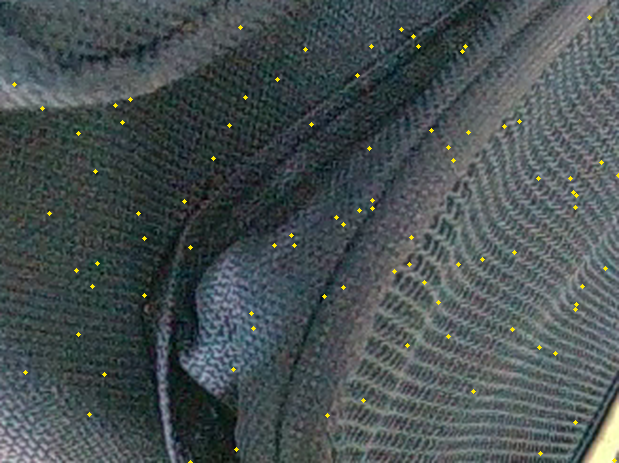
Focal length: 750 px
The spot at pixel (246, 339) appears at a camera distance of 9 centimetres.
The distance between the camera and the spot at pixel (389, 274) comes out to 8 centimetres.
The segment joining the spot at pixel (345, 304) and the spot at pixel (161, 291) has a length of 3 centimetres.
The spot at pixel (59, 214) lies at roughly 8 centimetres from the camera.
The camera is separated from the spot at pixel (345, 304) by 8 centimetres.
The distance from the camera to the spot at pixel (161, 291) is 9 centimetres.
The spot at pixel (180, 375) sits 9 centimetres from the camera.
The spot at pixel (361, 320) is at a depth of 8 centimetres.
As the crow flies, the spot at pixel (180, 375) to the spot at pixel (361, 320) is 3 centimetres.
